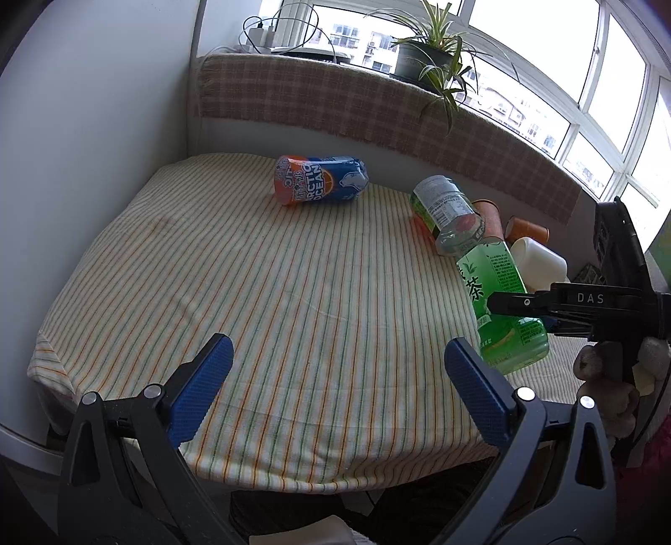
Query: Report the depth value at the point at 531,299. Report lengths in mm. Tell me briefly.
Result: About 156mm.
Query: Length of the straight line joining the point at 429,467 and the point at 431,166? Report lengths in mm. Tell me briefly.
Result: Estimated: 488mm.
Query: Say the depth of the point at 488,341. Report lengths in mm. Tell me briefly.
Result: About 192mm from the camera.
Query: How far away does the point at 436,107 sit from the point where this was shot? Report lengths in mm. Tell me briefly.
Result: Depth: 377mm.
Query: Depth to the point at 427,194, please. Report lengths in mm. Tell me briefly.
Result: 330mm from the camera.
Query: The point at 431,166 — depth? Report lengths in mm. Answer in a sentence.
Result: The point at 431,166 sits about 460mm away.
